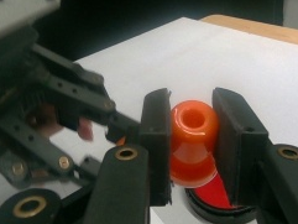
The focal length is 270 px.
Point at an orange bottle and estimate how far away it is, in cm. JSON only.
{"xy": [193, 141], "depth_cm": 8.9}
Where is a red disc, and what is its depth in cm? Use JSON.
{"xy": [213, 194], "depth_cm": 21.3}
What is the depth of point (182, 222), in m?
0.211
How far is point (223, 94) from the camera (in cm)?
9.8
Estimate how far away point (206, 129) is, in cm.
9.0
